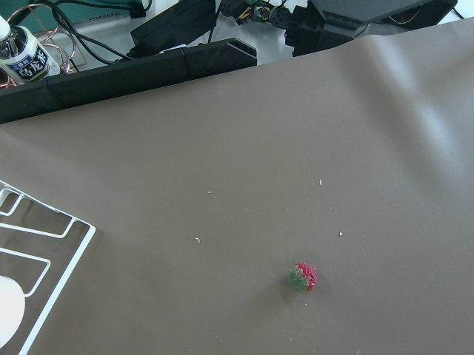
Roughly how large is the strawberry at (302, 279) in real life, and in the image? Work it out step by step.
Physical size ≈ 3.1 cm
Edges: (302, 262), (302, 291)
Size in the image = 291 − 262 = 29 px
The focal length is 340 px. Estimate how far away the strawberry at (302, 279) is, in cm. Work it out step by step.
Distance from the camera = focal length × physical size ÷ size in the image = 340 × 3.1 ÷ 29 = 36.3 cm
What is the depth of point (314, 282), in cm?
38.5
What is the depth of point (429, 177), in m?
0.457
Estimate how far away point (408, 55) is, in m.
0.529
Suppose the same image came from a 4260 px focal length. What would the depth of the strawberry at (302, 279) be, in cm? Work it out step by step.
Distance from the camera = focal length × physical size ÷ size in the image = 4260 × 3.1 ÷ 29 = 455.4 cm
